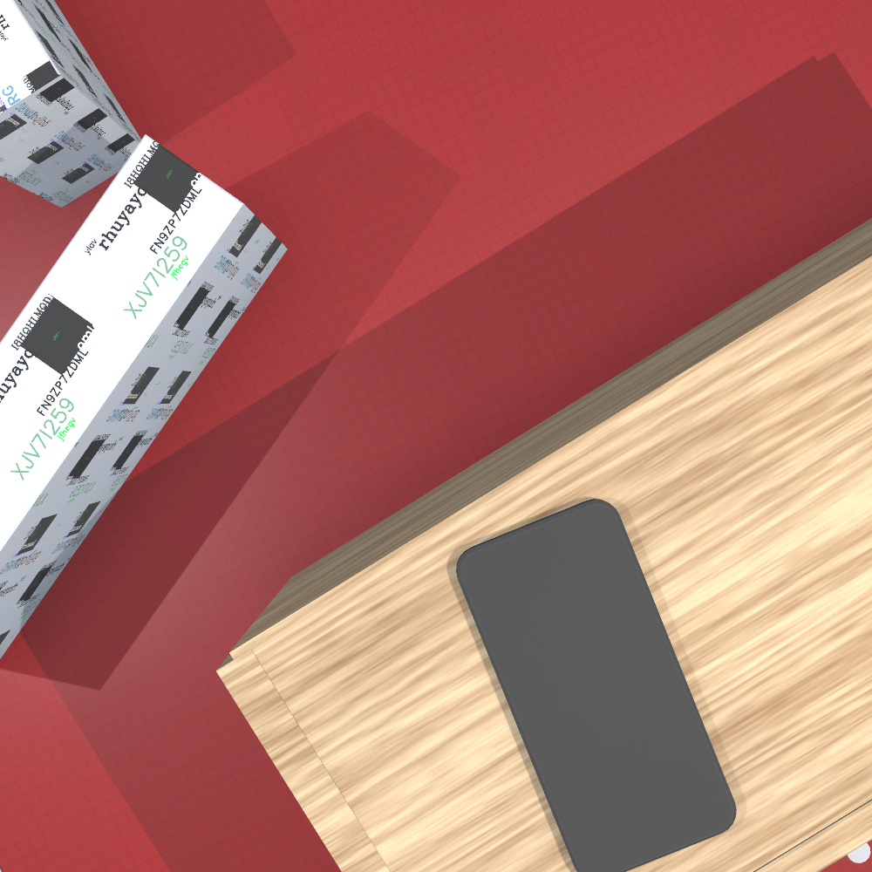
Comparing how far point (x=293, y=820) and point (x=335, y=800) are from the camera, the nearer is point (x=335, y=800).
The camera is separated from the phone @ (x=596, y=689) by 56.1 centimetres.
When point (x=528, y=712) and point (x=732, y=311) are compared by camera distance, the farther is point (x=732, y=311).
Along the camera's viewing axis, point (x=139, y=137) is 80.6 centimetres out.
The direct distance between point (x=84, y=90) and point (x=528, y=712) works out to 36.8 centimetres.
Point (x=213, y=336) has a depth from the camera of 76.9 centimetres.
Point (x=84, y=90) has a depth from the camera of 67.0 centimetres.
